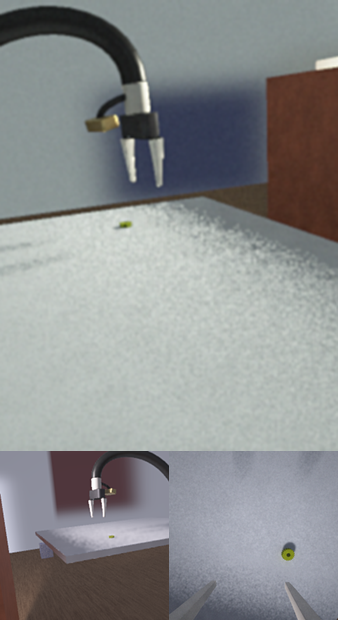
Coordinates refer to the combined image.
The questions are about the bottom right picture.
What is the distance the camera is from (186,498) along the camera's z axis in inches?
8.50

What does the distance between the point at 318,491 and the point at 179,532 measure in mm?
317

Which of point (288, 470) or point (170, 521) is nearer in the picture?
point (288, 470)

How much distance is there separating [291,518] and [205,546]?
0.679 ft

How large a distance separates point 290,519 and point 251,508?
8.8cm

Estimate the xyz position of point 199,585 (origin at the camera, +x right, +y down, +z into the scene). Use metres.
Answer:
(-0.140, 0.132, 0.239)

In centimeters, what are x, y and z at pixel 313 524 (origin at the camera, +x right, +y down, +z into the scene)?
(13.6, -2.3, 20.7)

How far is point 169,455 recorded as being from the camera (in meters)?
0.21

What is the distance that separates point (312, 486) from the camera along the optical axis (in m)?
0.20

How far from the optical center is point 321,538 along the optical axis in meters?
0.21

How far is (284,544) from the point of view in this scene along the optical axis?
0.21 m

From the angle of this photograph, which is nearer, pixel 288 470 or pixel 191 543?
pixel 288 470

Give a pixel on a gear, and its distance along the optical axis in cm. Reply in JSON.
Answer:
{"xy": [289, 556], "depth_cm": 21.0}

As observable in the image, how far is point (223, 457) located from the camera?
203mm

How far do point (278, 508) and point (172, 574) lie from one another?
30.6cm

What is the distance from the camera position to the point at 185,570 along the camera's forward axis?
0.775 ft

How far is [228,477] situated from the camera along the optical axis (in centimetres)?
20.7
